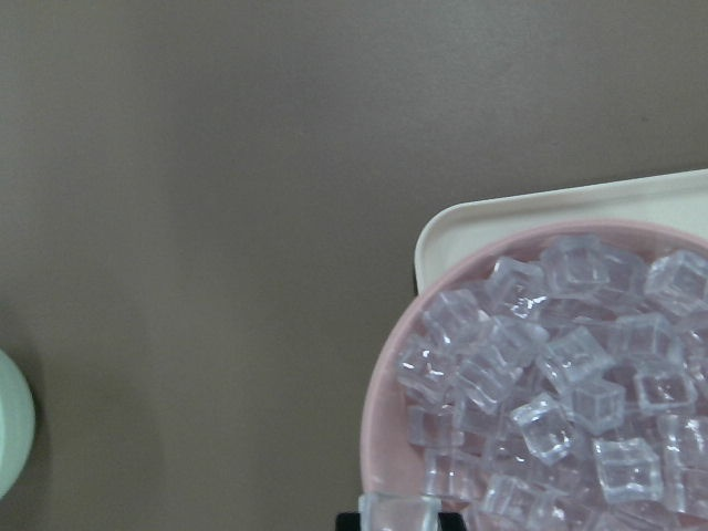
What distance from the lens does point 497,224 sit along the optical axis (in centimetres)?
31.8

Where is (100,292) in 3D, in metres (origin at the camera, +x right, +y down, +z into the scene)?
(-0.178, 0.020, 0.356)

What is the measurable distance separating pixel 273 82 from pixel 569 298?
239 mm

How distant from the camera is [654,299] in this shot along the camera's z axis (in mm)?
231

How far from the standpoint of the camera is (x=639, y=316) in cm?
23.7

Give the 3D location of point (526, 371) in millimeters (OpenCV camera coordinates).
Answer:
(82, 51, 245)

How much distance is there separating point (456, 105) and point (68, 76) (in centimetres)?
28.3

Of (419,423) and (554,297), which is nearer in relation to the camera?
(554,297)

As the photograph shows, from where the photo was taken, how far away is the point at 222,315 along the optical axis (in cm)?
34.2

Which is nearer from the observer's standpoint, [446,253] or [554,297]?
[554,297]

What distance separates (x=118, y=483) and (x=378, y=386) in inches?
8.88

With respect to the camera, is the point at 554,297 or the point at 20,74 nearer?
the point at 554,297

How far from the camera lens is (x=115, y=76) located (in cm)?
37.0

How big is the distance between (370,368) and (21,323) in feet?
0.823

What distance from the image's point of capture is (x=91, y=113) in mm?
370

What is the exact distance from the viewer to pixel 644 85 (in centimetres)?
31.5

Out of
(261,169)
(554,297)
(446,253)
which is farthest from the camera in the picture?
(261,169)

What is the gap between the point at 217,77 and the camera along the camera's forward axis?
35.8 cm

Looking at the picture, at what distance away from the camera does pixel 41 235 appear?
367 millimetres

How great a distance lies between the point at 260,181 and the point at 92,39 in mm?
172

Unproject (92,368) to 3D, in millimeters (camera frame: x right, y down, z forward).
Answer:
(-181, 72, 352)

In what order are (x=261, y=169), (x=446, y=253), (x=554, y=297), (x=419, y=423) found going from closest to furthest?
(x=554, y=297)
(x=419, y=423)
(x=446, y=253)
(x=261, y=169)

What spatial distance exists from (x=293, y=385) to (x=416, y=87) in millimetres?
210
